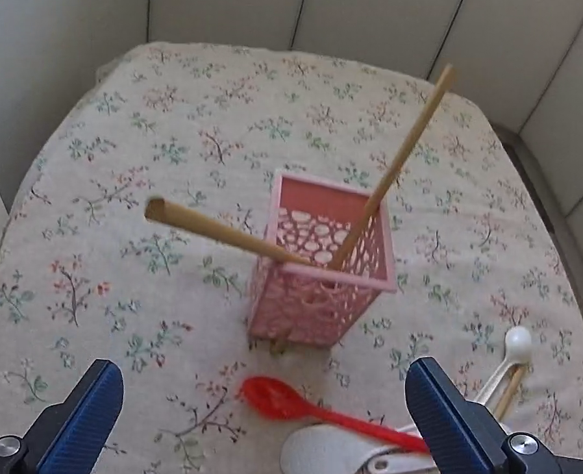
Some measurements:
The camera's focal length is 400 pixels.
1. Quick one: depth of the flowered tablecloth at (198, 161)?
39.8cm
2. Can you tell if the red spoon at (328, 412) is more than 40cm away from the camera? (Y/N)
N
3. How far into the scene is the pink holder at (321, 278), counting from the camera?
21.8cm
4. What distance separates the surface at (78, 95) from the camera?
63.7cm
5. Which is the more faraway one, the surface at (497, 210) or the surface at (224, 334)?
the surface at (497, 210)
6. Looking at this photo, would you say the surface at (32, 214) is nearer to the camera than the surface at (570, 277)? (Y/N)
Y
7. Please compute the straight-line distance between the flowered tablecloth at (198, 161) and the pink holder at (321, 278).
23.4cm
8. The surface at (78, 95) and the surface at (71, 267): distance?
50.6cm
